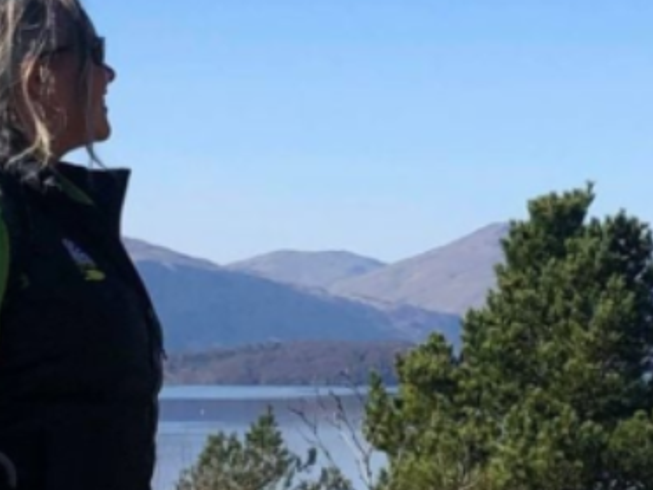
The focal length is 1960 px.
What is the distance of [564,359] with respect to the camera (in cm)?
1766

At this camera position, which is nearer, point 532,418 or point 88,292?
point 88,292

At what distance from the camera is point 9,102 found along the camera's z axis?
1675 millimetres

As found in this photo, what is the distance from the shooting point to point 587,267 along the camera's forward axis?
17981 millimetres

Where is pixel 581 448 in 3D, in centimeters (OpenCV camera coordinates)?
(222, 176, 1693)

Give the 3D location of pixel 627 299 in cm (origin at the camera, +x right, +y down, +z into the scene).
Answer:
(271, 49, 1752)

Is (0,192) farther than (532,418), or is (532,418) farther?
(532,418)

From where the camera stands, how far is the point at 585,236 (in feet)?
59.8

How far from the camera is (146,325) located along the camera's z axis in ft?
5.70

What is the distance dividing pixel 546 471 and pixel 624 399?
5.11 feet

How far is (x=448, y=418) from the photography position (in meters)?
17.8

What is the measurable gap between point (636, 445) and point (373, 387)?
2.50m

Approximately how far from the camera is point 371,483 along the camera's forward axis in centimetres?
778

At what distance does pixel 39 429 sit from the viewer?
1604 mm

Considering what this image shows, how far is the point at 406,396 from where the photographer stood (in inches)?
728

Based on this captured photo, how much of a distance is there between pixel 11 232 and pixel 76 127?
18cm

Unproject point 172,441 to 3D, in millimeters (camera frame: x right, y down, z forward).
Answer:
(-1757, 2254, 22712)

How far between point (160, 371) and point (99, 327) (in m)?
0.13

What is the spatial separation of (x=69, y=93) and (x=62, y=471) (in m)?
0.33

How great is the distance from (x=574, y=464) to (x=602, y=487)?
0.92 m
